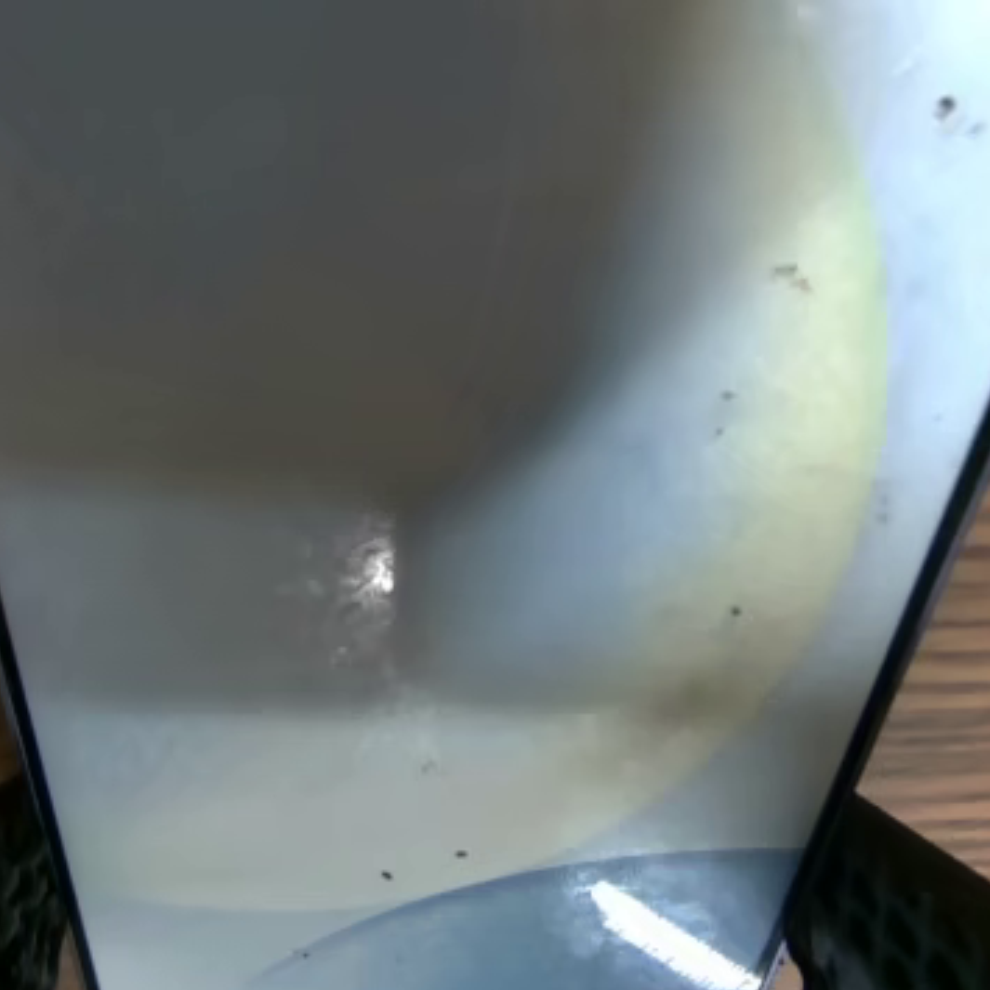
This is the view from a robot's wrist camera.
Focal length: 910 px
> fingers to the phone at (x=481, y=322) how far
5.7 cm
